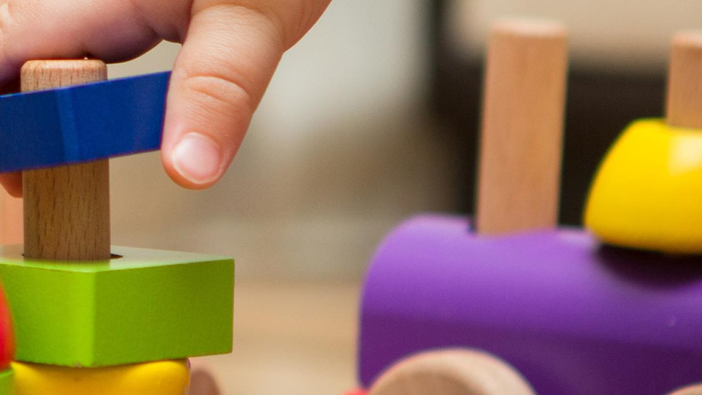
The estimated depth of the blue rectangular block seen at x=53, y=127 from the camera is 32.7 cm.
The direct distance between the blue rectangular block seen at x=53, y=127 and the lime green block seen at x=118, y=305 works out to 2.8 cm.
